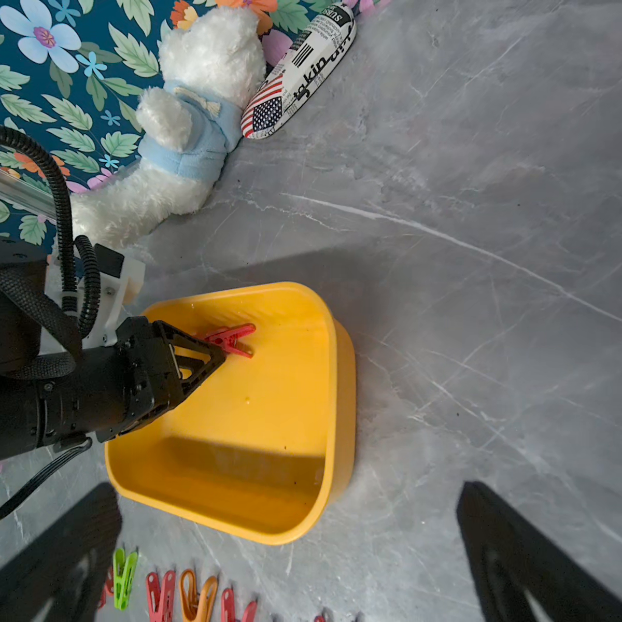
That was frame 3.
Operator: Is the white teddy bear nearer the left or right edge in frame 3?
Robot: left
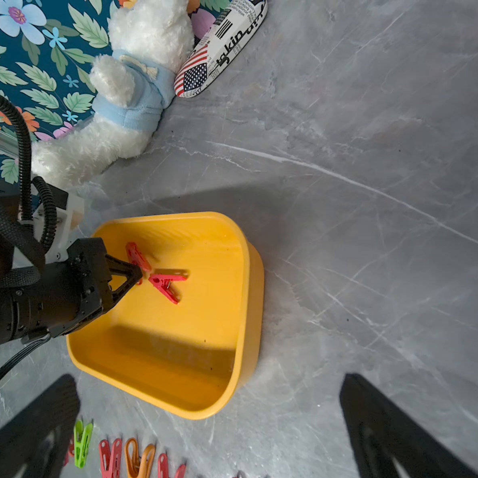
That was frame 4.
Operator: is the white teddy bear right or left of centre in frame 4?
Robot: left
